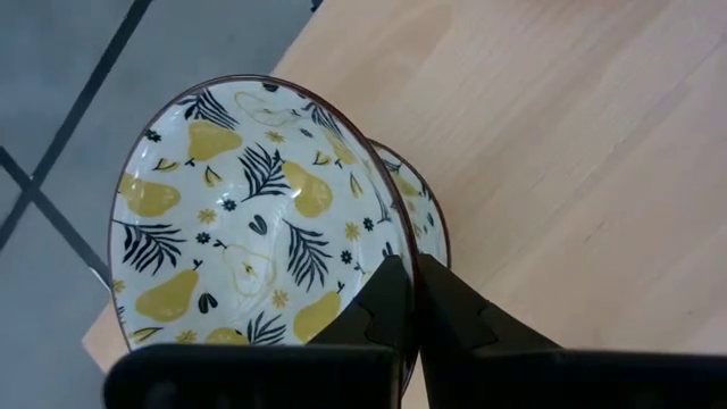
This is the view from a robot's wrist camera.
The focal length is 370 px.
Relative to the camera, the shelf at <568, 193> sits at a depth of 8 inches.
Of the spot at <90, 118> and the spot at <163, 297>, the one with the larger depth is the spot at <90, 118>.
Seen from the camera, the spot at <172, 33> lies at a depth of 49 inches.
